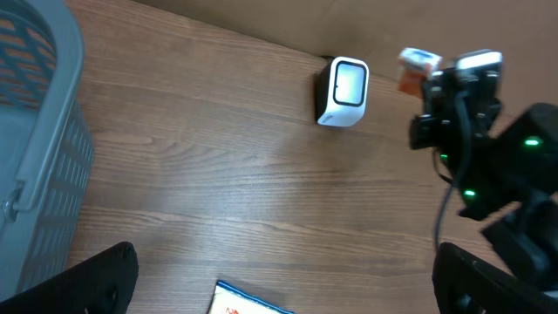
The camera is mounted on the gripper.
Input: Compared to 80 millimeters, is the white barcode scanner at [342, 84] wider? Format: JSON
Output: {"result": true}
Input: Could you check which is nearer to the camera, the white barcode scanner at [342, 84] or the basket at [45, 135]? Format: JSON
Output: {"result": "basket"}
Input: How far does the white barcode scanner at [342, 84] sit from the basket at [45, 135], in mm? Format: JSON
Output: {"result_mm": 474}
